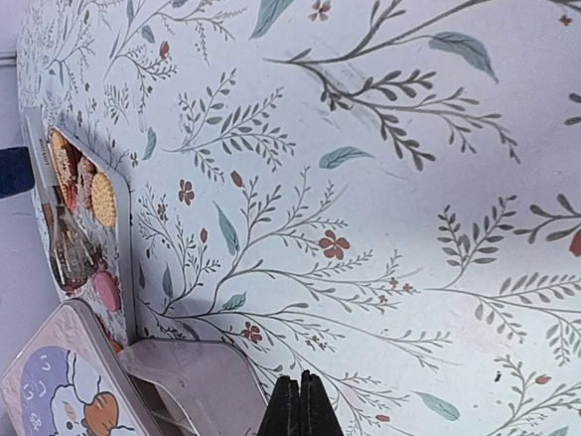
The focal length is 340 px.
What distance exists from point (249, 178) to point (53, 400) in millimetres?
252

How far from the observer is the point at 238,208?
178 millimetres

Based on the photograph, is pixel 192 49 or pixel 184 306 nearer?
pixel 192 49

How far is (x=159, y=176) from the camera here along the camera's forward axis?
0.219 meters

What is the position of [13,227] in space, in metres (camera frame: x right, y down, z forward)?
(-0.591, 0.022, 0.556)

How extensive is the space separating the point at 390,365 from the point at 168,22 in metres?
0.232

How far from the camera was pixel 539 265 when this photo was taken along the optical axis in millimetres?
97

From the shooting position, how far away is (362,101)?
0.408 feet

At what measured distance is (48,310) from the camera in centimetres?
58.7

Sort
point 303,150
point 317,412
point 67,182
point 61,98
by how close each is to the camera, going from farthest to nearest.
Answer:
point 61,98 > point 67,182 > point 303,150 > point 317,412

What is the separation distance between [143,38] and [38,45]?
366 mm

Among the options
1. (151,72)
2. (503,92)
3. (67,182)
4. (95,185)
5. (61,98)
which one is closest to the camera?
(503,92)

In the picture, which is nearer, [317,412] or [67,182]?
[317,412]

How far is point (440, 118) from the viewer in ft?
0.355

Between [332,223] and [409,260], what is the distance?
0.037m

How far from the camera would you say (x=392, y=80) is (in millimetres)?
115

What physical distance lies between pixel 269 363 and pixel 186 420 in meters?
0.080

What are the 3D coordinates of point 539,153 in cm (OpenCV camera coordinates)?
(8.2, -2.1, 9.0)

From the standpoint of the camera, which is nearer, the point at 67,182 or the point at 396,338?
the point at 396,338

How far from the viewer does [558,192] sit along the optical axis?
0.290ft

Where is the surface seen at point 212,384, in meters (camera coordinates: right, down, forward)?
(-0.048, 0.102, 0.186)

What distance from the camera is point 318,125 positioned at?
13.8 centimetres

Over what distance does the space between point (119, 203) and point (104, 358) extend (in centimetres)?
11.7
